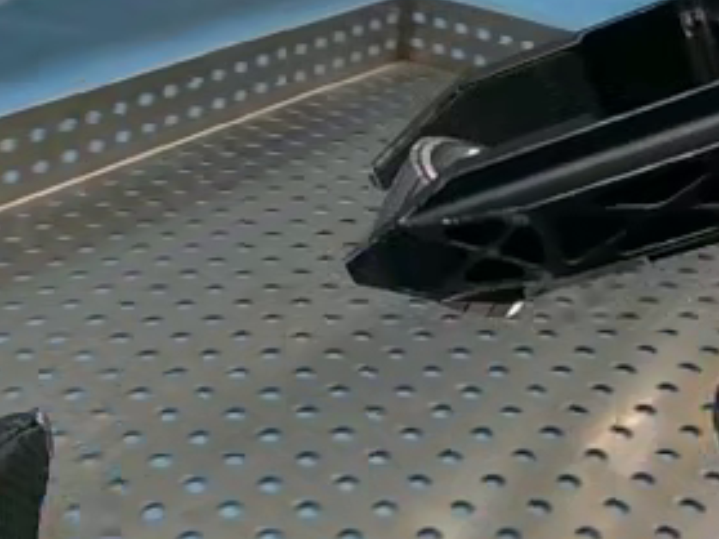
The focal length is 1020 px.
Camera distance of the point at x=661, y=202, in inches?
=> The depth is 6.1in.
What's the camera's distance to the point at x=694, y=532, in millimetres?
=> It's roughly 288mm from the lens.
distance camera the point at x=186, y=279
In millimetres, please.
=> About 393mm.
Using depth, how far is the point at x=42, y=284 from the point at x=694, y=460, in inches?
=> I get 9.4in.
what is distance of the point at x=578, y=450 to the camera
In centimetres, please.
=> It's roughly 31.6cm from the lens.
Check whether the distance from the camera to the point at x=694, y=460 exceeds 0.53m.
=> No.
